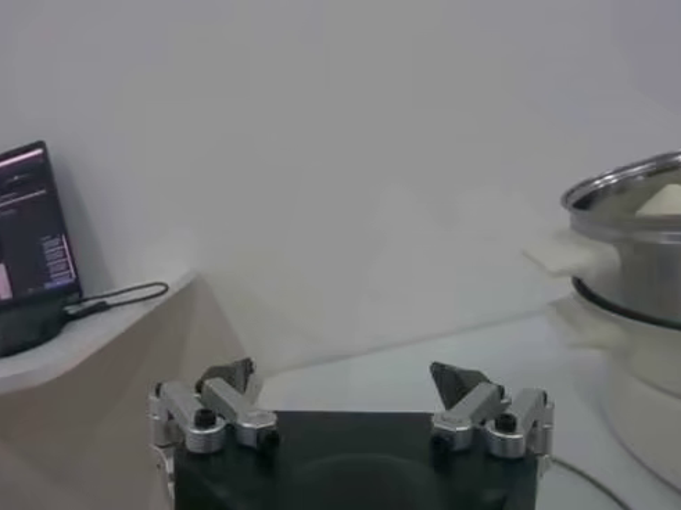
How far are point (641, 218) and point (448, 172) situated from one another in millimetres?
376

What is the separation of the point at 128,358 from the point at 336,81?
0.582 metres

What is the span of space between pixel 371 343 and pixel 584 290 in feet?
1.291

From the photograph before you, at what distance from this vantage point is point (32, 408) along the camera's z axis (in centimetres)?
83.1

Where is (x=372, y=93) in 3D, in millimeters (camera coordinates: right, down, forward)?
(45, -229, 649)

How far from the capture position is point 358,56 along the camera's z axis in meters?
0.639

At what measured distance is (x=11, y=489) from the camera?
0.873 metres

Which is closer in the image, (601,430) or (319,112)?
(601,430)

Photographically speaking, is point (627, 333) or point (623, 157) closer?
point (627, 333)

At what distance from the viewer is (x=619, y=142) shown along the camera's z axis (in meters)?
0.626

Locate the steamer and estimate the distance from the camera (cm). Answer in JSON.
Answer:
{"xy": [676, 262], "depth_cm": 28.7}

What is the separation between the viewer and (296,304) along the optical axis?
28.84 inches

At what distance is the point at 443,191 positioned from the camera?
66.8 cm

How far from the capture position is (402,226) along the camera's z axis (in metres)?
0.686

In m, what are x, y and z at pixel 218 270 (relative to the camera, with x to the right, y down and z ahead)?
(-0.199, 0.026, 0.735)

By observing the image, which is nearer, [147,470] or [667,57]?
[667,57]

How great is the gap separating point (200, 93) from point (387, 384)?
0.501m

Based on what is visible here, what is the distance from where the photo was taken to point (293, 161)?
682 mm
